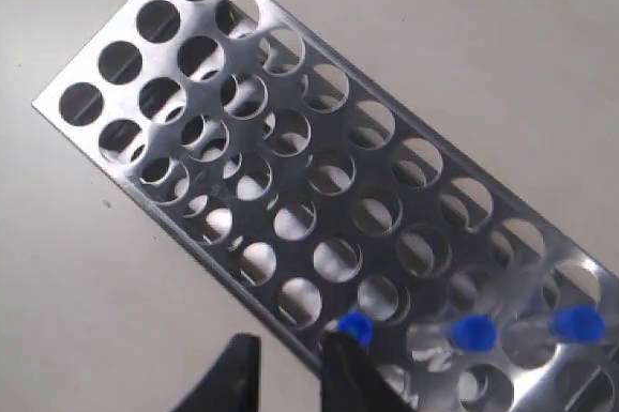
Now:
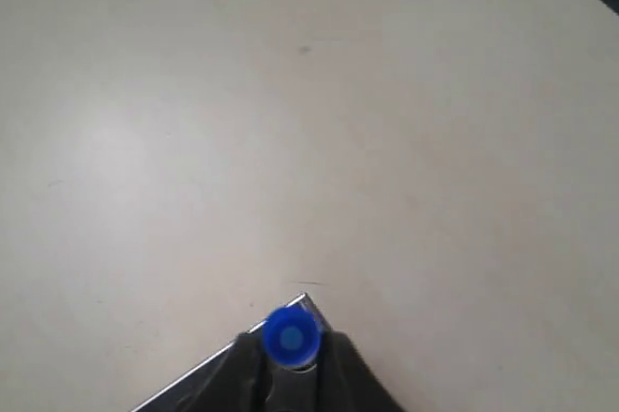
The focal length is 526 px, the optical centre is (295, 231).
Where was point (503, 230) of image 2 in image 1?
out of view
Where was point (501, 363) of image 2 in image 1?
[407, 18]
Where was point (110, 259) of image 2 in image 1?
[17, 24]
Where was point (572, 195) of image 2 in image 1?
out of view
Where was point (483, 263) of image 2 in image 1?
out of view
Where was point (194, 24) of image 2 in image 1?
out of view
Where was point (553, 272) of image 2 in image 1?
out of view
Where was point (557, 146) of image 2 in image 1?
out of view
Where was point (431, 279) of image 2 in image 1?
out of view
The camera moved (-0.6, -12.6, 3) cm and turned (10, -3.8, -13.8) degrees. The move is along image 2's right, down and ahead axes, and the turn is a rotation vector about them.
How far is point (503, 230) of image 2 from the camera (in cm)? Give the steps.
Same point in image 1: out of view, so can't triangulate
Depth by eye ≈ 33.1 cm
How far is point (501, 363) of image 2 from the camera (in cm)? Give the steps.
Same point in image 1: (407, 18)
Lens distortion: small
With the camera's turn undone = (407, 18) rotated by (-10, 3.8, 13.8) degrees = (473, 150)
Parallax in y = 150 - 363 = -213 px
Pixels from centre = 150 - 231 = -81 px
Depth = (focal length · move down - pixels from centre · move ahead) / parallax = (526 · (-12.6) - (-81) · 3) / (-213) = (-6627.6 - (-243)) / (-213) = -6384.6 / (-213) = 30.0 cm
